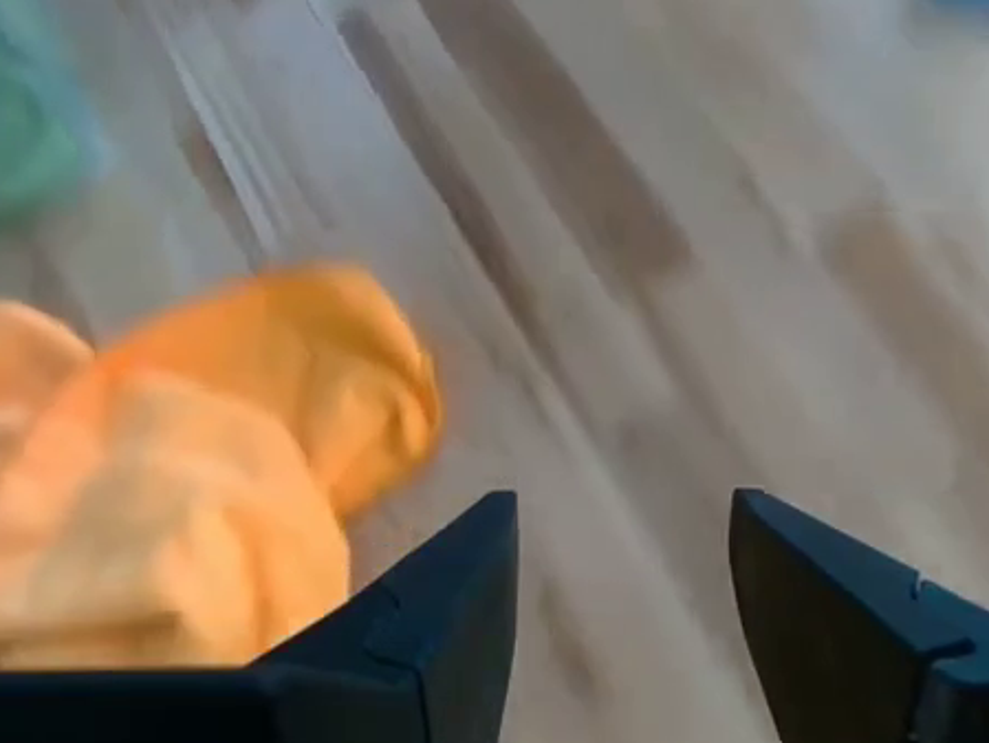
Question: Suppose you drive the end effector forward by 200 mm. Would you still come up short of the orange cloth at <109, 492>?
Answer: no

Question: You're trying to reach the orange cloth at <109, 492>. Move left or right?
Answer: left

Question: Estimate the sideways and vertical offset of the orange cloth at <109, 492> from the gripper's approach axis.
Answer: 195 mm left; 80 mm down

